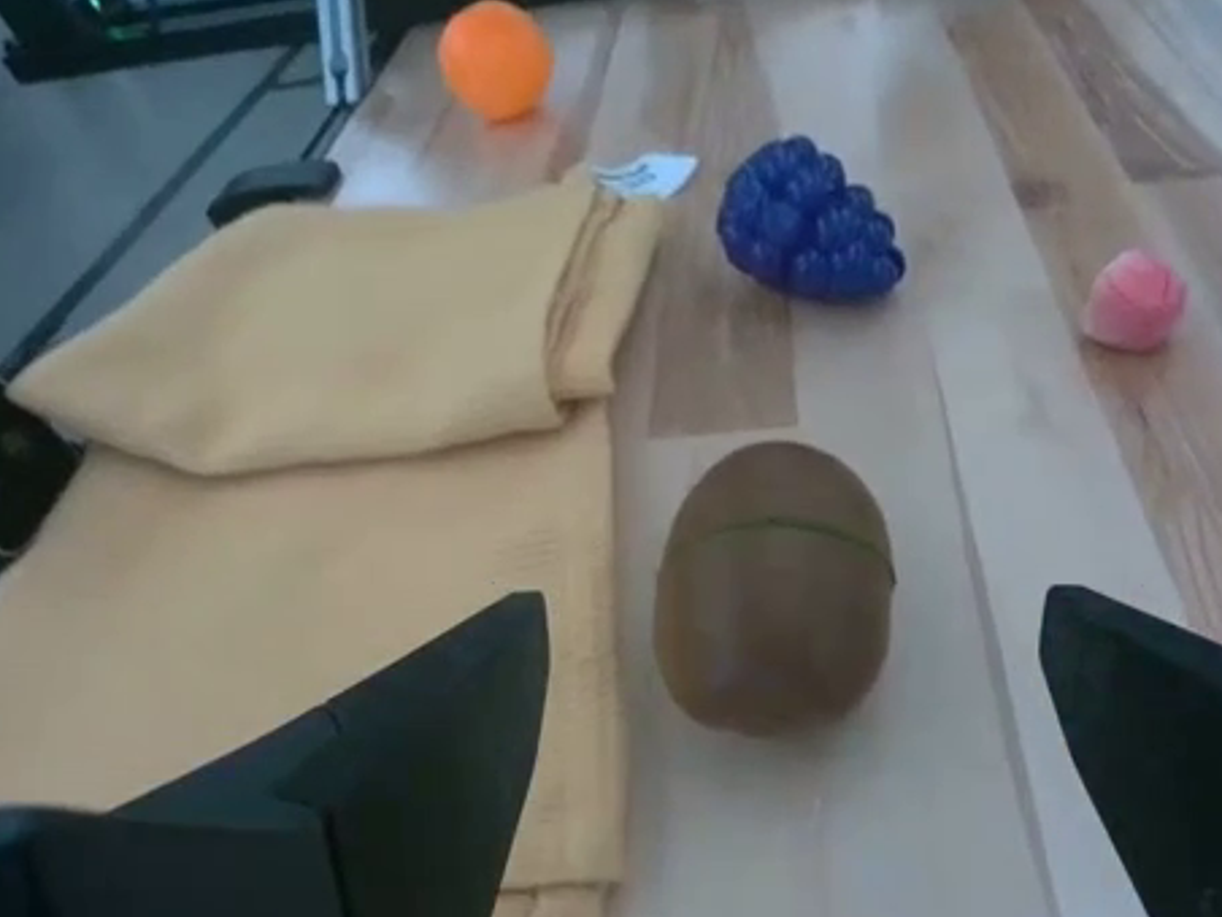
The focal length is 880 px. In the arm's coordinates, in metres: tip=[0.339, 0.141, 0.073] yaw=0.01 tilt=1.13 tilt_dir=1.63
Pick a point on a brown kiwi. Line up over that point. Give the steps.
Brown kiwi: at (779, 580)
Where the gripper would land: (820, 883)
Offset right in the picture ≈ -0.003 m
Offset up in the picture ≈ 0.043 m
Picture right, in the arm's axes = (cos(yaw), sin(yaw)) = (cos(0.01), sin(0.01)) = (1.000, 0.010)
Picture up, in the arm's axes = (-sin(yaw), cos(yaw)) = (-0.010, 1.000)
Move = offset right * picture right + offset up * picture up = -0.003 * (1.000, 0.010) + 0.043 * (-0.010, 1.000) = (-0.003, 0.043) m
Goal = tip + move = (0.339, 0.141) + (-0.003, 0.043) = (0.336, 0.184) m
Length of the move = sqrt((-0.003)^2 + 0.043^2) = 0.043 m
Lined up already (within 0.02 m)? 0.043 >= 0.02, so no
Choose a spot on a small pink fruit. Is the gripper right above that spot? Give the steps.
Small pink fruit: at (1136, 301)
Where the gripper would land: (820, 883)
Offset right in the picture ≈ 0.104 m
Offset up in the picture ≈ 0.149 m
Picture right, in the arm's axes = (cos(yaw), sin(yaw)) = (cos(0.01), sin(0.01)) = (1.000, 0.010)
Picture up, in the arm's axes = (-sin(yaw), cos(yaw)) = (-0.010, 1.000)
Move = offset right * picture right + offset up * picture up = 0.104 * (1.000, 0.010) + 0.149 * (-0.010, 1.000) = (0.103, 0.150) m
Goal = tip + move = (0.339, 0.141) + (0.103, 0.150) = (0.442, 0.291) m
Length of the move = sqrt(0.103^2 + 0.150^2) = 0.182 m
Lined up (within 0.02 m)? 0.182 >= 0.02, so no
